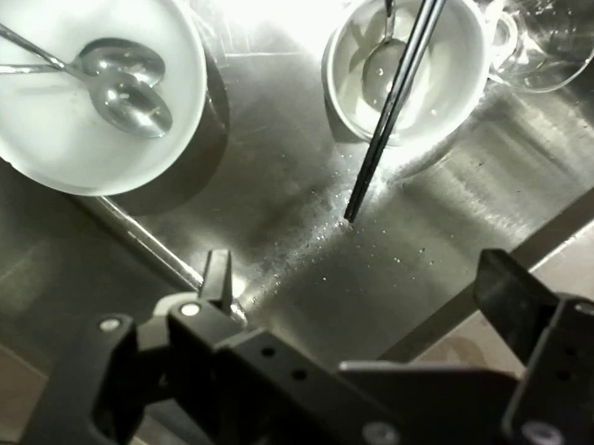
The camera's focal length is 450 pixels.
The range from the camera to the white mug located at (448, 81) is 349 mm.
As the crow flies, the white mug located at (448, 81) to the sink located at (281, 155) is 145 mm.
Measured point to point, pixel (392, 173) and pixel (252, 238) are 138 mm apart.
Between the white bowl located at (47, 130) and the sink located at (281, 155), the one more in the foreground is the white bowl.
